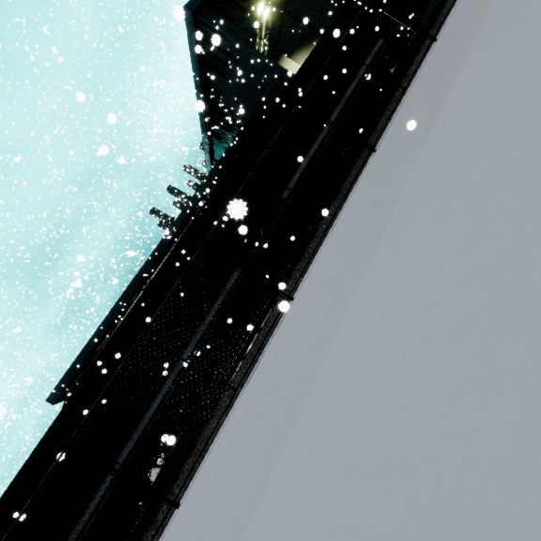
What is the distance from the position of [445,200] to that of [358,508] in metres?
1.43

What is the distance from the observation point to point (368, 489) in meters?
0.92

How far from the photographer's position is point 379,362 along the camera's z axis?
50.6 inches

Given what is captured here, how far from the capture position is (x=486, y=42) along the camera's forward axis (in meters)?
2.53

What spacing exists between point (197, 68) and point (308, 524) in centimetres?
3238

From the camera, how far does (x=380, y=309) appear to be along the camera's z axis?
5.15 feet

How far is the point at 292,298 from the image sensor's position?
611 cm

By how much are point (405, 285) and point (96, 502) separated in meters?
12.4

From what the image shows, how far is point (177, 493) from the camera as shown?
5.22 m

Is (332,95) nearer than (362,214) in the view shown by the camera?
No

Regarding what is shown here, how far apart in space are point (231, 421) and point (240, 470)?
175 centimetres

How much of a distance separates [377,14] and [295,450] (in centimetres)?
3405

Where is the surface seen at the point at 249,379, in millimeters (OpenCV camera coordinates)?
(-390, 2095, 5769)

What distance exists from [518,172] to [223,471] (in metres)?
4.00

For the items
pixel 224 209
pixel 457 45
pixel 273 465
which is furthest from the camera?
pixel 224 209

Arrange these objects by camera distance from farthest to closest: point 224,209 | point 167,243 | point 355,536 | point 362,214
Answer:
point 167,243
point 224,209
point 362,214
point 355,536

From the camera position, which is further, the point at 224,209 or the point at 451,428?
the point at 224,209

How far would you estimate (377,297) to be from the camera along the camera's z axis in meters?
1.69

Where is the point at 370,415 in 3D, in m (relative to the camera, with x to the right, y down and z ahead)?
(0.38, 0.55, 1.13)

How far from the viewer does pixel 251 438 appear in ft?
11.3

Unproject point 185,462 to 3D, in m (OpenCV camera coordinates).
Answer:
(-1.87, 4.29, 6.75)

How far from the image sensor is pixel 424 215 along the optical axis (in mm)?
1689
